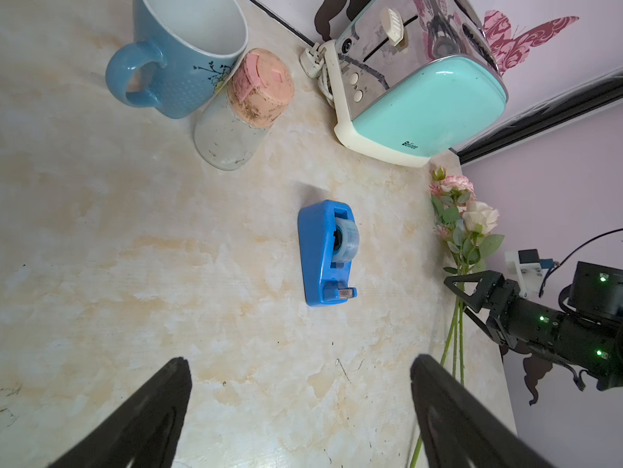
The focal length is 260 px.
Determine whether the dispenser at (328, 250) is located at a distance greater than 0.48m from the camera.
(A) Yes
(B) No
(B)
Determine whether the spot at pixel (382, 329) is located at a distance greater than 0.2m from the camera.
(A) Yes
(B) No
(A)
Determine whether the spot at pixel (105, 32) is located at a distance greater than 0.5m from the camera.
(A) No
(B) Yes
(A)
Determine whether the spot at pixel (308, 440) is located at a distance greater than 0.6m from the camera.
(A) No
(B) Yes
(A)
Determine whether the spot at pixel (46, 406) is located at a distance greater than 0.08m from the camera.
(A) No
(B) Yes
(B)
